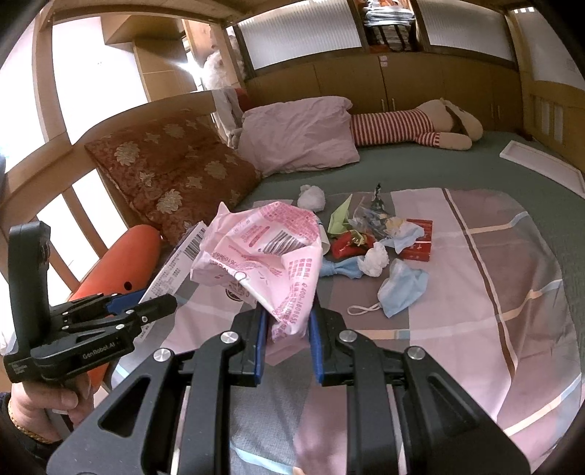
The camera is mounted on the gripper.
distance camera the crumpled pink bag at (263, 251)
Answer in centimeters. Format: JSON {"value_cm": 11.9}
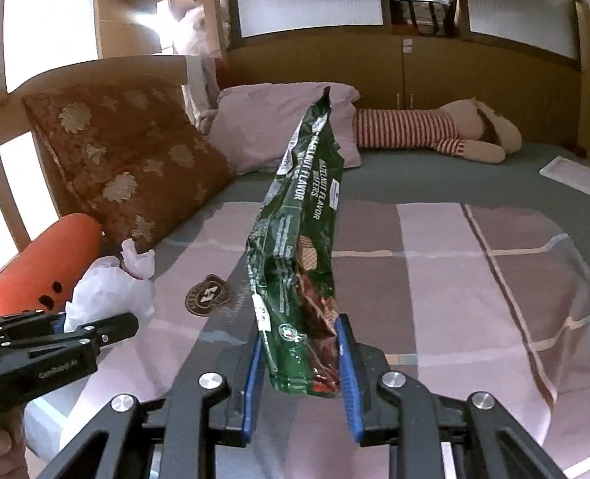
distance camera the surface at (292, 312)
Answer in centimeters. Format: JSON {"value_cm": 10.6}
